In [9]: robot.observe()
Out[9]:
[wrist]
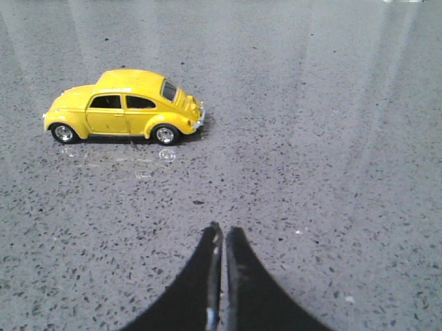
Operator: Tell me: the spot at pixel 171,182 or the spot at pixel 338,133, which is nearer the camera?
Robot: The nearer one is the spot at pixel 171,182.
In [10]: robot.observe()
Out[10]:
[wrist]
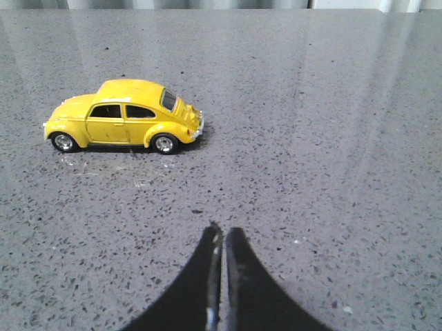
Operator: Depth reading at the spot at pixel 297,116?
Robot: Estimated at 28.5 centimeters.
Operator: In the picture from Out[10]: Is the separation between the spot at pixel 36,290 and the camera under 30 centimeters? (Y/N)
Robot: Y
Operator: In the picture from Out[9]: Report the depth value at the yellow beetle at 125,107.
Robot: About 22.4 centimeters from the camera.
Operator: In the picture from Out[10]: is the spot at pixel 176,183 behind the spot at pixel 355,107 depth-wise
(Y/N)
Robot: N
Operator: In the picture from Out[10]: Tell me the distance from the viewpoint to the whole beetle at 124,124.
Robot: That's 22.8 centimeters.
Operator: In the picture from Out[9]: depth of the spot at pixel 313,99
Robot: It's roughly 29.4 centimeters from the lens.
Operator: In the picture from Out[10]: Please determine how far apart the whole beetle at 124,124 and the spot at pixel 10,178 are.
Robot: approx 7.8 centimeters
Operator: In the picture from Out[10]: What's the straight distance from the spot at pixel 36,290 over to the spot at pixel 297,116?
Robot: Close to 21.9 centimeters.
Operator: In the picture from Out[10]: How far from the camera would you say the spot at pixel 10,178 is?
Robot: Depth: 21.7 centimeters.
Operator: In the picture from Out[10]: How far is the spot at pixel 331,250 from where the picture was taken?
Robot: It's roughly 17.1 centimeters from the lens.
